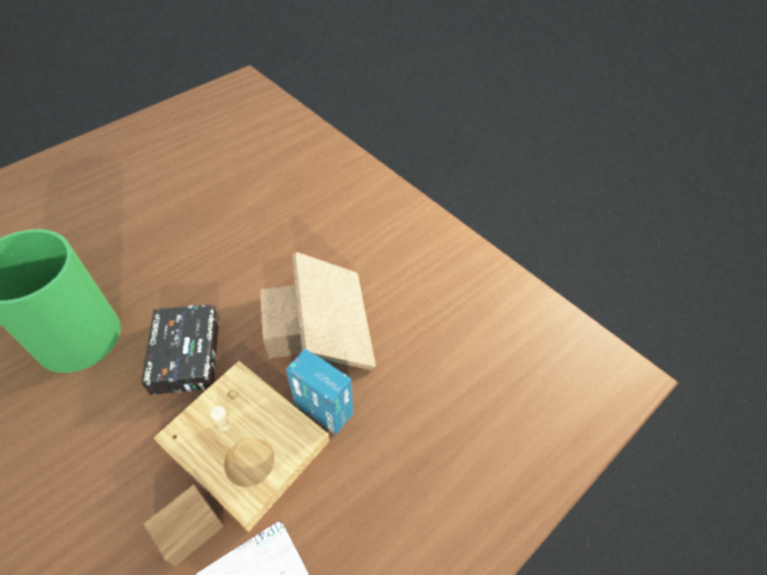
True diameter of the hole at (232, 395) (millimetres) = 10
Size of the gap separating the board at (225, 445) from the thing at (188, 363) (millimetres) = 6
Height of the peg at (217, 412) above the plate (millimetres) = 24
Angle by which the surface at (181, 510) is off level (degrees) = 0
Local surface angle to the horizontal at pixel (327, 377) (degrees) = 0
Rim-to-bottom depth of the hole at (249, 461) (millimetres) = 12
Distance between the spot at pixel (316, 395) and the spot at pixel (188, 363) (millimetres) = 130
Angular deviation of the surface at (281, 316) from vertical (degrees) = 90
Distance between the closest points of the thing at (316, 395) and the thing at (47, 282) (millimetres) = 186
